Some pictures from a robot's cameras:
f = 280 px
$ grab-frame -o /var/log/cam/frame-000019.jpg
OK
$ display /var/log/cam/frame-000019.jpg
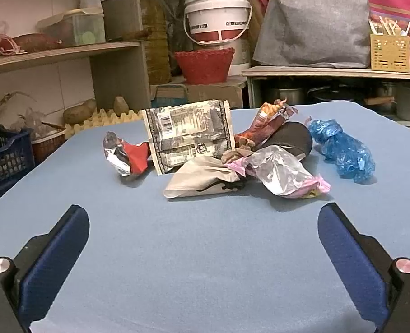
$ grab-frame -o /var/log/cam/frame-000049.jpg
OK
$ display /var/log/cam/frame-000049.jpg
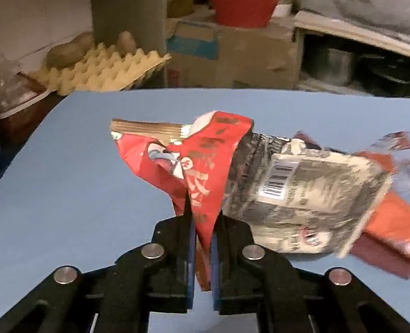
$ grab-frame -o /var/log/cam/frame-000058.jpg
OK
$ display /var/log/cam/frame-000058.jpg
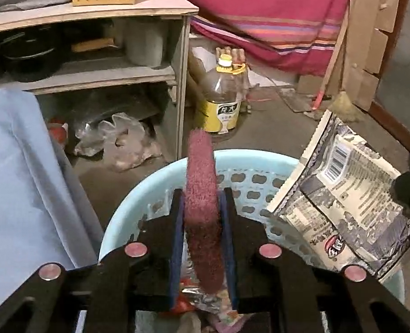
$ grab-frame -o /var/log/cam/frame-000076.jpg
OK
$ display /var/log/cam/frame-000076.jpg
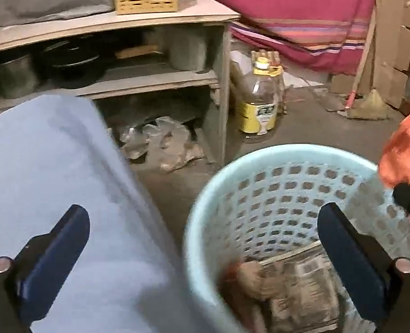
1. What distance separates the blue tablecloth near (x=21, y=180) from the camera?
269 mm
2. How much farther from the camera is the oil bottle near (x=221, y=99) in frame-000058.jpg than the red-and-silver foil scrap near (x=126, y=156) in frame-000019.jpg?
614 mm
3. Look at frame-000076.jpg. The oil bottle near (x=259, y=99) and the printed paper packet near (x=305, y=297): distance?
802 mm
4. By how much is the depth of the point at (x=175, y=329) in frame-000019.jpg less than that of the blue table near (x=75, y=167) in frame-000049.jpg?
129 mm
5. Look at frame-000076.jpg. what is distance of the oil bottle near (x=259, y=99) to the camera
991 mm
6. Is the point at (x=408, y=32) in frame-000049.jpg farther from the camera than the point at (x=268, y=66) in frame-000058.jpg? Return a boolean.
false
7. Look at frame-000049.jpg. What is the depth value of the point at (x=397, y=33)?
611 mm
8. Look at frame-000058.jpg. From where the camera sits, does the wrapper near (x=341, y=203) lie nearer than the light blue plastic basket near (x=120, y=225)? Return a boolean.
true
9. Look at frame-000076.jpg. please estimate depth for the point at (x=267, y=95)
998 mm
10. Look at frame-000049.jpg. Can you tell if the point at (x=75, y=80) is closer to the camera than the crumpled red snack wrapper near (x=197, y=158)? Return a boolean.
false
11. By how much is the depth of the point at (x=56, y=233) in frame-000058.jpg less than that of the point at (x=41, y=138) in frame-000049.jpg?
126 mm
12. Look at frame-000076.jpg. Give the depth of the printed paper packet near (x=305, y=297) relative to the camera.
308 mm
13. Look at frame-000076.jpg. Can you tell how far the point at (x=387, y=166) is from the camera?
166 mm
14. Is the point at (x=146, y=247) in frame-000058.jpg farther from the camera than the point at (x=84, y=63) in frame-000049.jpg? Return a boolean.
false
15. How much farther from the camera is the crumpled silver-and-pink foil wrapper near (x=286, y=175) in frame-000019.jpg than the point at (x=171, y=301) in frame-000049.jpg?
207 mm
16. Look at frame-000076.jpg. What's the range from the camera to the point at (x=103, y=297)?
189 mm
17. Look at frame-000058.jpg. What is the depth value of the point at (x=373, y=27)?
1166 mm
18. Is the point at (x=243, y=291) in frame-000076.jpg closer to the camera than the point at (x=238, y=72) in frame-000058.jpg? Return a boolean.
true
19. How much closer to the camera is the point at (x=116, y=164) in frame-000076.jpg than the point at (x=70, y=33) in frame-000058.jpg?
297 mm
